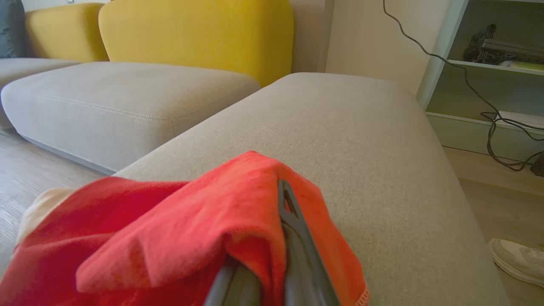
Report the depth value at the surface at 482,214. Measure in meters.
0.635 meters

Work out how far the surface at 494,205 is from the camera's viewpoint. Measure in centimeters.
66.3 centimeters

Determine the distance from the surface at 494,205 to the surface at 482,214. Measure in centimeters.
8.4 centimeters

